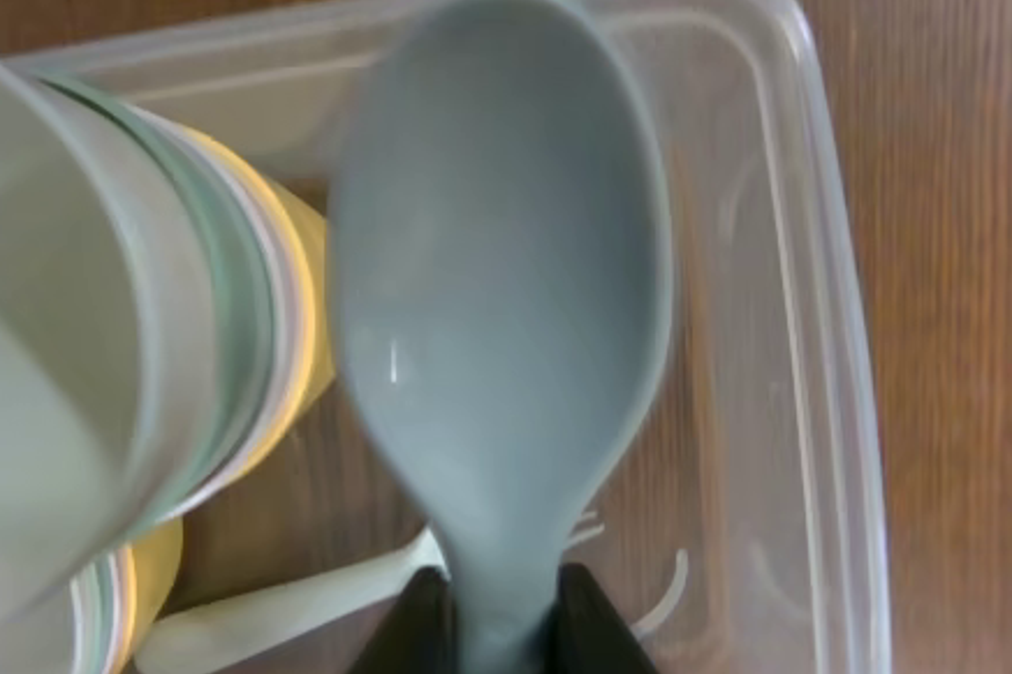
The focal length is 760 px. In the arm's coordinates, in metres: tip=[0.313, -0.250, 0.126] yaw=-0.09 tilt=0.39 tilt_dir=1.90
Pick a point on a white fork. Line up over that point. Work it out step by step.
White fork: at (221, 633)
Going straight down, the gripper lands at: (581, 407)
Gap right in the picture ≈ -0.118 m
Gap up in the picture ≈ -0.080 m
Picture right, in the arm's axes = (cos(yaw), sin(yaw)) = (cos(-0.09), sin(-0.09)) = (0.996, -0.090)
Picture up, in the arm's axes = (-sin(yaw), cos(yaw)) = (0.090, 0.996)
Move = gap right × picture right + gap up × picture up = -0.118 × (0.996, -0.090) + (-0.080) × (0.090, 0.996) = (-0.125, -0.069) m
New position = tip + move = (0.313, -0.250) + (-0.125, -0.069) = (0.188, -0.319) m
Length of the move = √((-0.125)² + (-0.069)²) = 0.143 m
Already lined up (within 0.02 m)? 0.143 ≥ 0.02, so no
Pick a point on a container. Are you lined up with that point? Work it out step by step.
Container: at (767, 649)
Going straight down, the gripper lands at: (581, 407)
Gap right in the picture ≈ 0.058 m
Gap up in the picture ≈ -0.073 m
Picture right, in the arm's axes = (cos(yaw), sin(yaw)) = (cos(-0.09), sin(-0.09)) = (0.996, -0.090)
Picture up, in the arm's axes = (-sin(yaw), cos(yaw)) = (0.090, 0.996)
Move = gap right × picture right + gap up × picture up = 0.058 × (0.996, -0.090) + (-0.073) × (0.090, 0.996) = (0.051, -0.078) m
New position = tip + move = (0.313, -0.250) + (0.051, -0.078) = (0.364, -0.328) m
Length of the move = √(0.051² + (-0.078)²) = 0.093 m
Lined up (within 0.02 m)? 0.093 ≥ 0.02, so no
